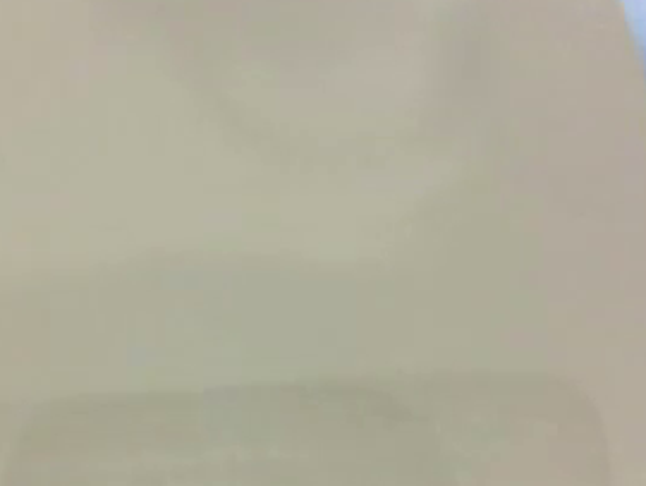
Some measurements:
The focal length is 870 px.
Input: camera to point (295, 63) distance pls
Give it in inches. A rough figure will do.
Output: 22 inches
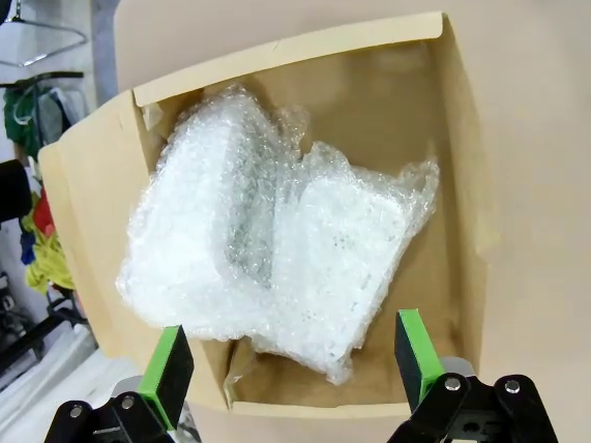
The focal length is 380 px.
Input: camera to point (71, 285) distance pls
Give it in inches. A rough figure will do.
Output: 51 inches
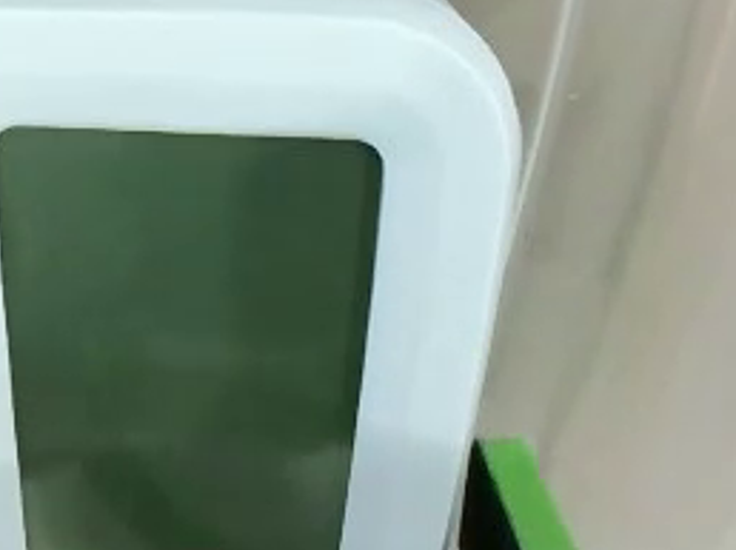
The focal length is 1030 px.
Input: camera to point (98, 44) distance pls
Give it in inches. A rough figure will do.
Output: 4 inches
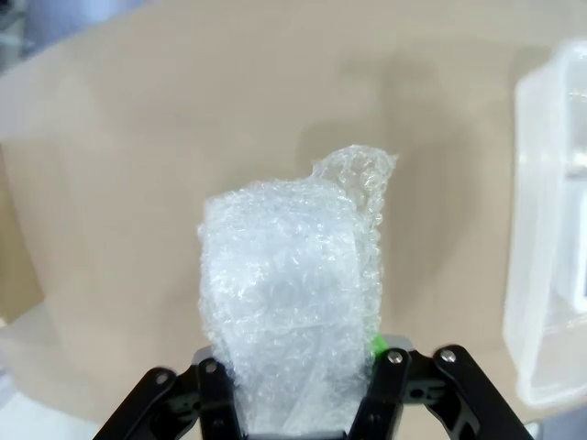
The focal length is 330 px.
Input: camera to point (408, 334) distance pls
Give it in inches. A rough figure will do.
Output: 13 inches
